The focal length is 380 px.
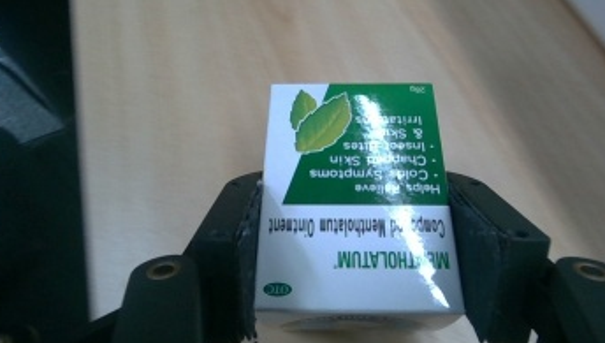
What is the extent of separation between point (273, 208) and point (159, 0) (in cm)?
16.1

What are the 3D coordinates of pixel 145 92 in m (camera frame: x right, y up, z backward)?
(-0.069, 0.035, -0.171)

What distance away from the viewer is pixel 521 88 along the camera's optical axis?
0.16m

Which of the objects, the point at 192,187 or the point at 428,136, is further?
the point at 192,187

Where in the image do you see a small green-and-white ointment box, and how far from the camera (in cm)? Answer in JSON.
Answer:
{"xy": [354, 224], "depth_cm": 7.9}

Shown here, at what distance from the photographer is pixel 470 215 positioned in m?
0.07

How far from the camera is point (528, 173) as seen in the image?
0.457 feet

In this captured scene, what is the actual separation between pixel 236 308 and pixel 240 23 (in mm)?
150

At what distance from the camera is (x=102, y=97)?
0.563ft

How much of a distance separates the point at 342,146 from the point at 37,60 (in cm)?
38.5

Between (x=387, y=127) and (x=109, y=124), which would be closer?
(x=387, y=127)

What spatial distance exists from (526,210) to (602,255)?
0.089 feet

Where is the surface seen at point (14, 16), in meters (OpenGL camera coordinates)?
(-0.227, 0.123, -0.313)

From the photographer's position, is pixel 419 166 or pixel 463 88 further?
pixel 463 88

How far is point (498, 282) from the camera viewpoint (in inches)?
2.61

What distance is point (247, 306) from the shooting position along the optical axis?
73 millimetres

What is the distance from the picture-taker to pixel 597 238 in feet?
0.41

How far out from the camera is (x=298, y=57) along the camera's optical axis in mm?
173
